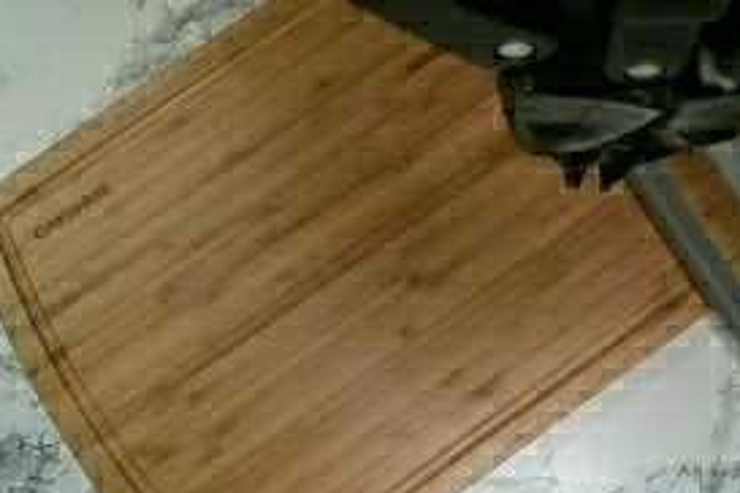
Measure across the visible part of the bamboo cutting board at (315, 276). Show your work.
Real span ≈ 29.0 cm
Endpoints: (166, 72), (466, 483)
Span in the image = √((466 − 166)² + (483 − 72)²) = 509 px
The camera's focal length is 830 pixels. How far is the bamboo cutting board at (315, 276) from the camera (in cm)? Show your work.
Distance from the camera = focal length × real span ÷ span in the image = 830 × 29.0 ÷ 509 = 47.3 cm
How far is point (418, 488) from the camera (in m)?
0.451
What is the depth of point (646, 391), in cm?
47.1
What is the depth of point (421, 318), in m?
0.462
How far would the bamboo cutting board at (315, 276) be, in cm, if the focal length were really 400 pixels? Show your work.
Distance from the camera = focal length × real span ÷ span in the image = 400 × 29.0 ÷ 509 = 22.8 cm
